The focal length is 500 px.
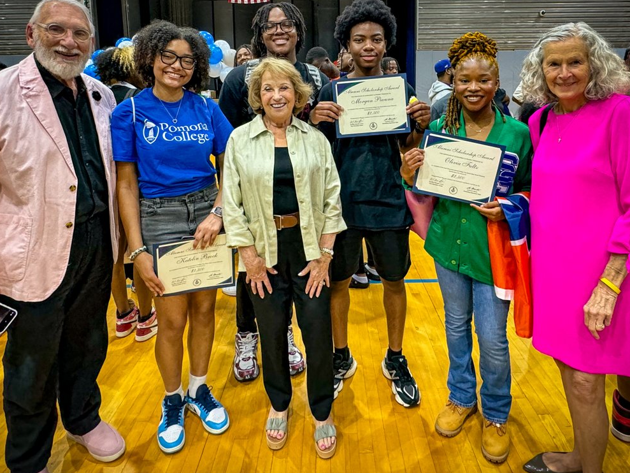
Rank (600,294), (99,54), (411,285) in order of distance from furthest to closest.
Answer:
(411,285)
(99,54)
(600,294)

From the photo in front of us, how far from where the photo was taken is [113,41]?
8.12m

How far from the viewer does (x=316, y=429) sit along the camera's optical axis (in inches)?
86.6

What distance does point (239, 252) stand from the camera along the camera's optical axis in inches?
78.5

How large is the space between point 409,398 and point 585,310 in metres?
1.13

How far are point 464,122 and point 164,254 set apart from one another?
1297 millimetres

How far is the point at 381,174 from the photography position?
2.26 metres

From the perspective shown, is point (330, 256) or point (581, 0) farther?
point (581, 0)

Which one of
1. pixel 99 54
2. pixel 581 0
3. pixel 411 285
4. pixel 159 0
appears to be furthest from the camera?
pixel 159 0

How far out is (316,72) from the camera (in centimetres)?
243

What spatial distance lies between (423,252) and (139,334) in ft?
9.62

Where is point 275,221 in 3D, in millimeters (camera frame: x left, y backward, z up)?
(151, -1910, 57)

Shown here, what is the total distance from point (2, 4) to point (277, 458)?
8411mm

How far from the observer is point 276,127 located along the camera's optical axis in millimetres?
1943

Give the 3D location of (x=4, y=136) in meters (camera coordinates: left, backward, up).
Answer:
(1.00, -1.59, 0.32)

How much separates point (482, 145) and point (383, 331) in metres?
1.74

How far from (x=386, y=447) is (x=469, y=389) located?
17.7 inches

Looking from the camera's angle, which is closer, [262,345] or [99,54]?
[262,345]

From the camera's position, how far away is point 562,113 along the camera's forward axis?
1728 mm

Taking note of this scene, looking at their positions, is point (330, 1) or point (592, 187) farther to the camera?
point (330, 1)

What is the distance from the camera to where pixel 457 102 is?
2040mm

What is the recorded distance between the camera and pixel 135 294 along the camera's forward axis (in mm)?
4019

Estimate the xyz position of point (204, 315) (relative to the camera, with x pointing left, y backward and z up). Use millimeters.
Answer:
(500, -2252, -357)
